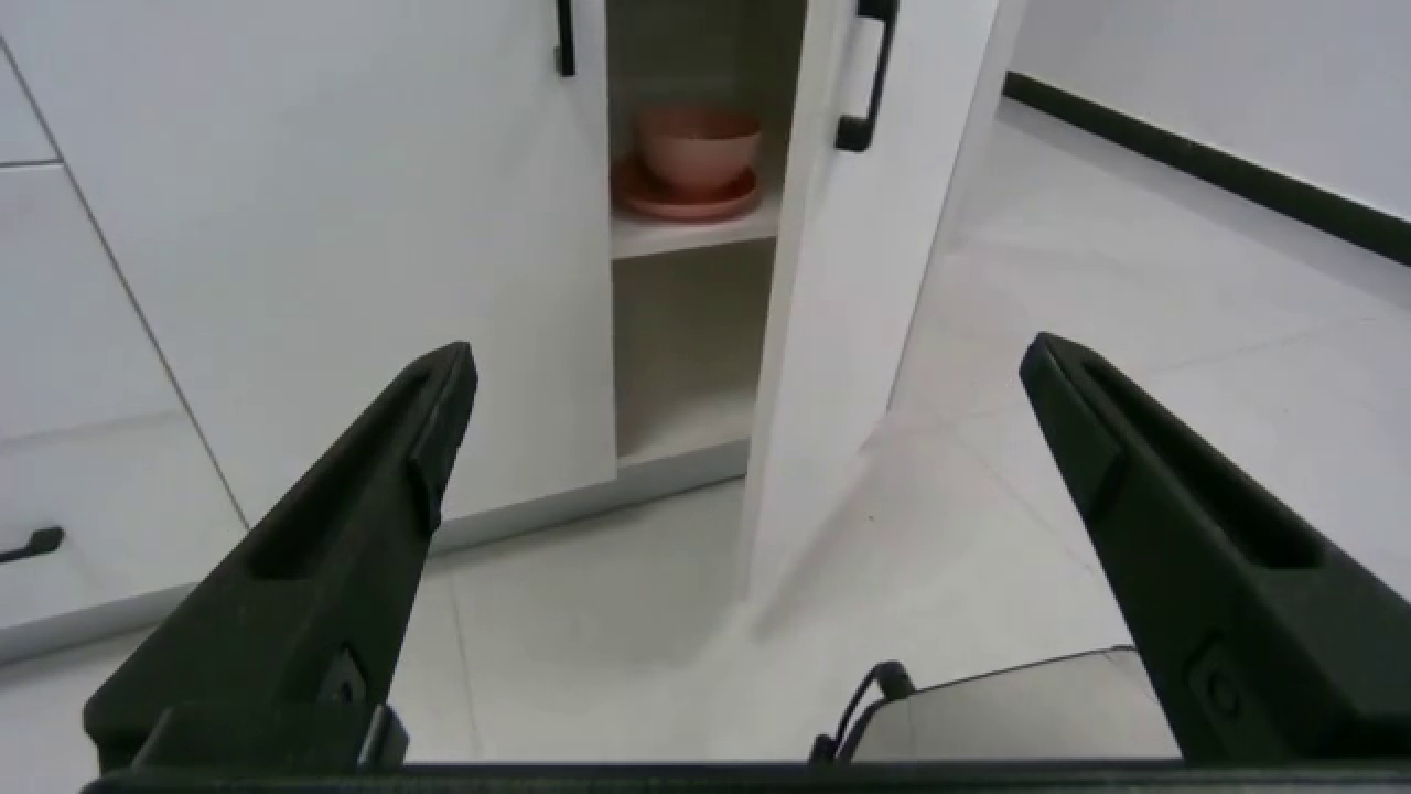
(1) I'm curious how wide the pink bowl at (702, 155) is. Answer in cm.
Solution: 12.5
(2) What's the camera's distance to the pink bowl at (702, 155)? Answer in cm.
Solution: 74.6
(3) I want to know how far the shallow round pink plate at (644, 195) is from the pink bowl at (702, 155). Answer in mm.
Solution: 73
